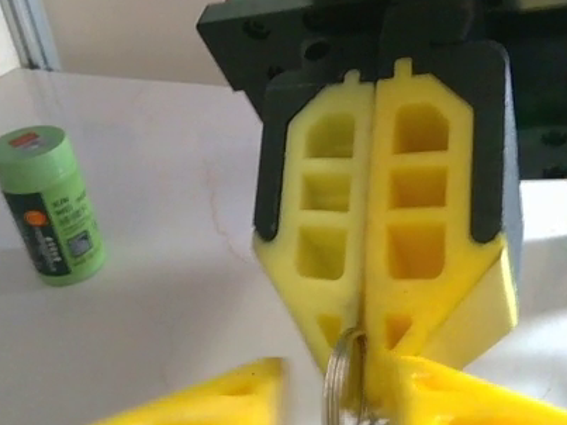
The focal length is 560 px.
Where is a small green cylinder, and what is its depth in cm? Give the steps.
Position in the image: (47, 203)
Edge pixels: (21, 129), (80, 281)
Size in pixels = sqrt((80 - 21)^2 + (281 - 129)^2) = 163 px
True size ≈ 11.5 cm
Depth = focal length * true size / size in pixels = 560 * 11.5 / 163 = 39.5 cm
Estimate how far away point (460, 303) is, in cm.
9.6
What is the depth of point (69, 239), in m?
0.382
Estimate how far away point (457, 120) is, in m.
0.104
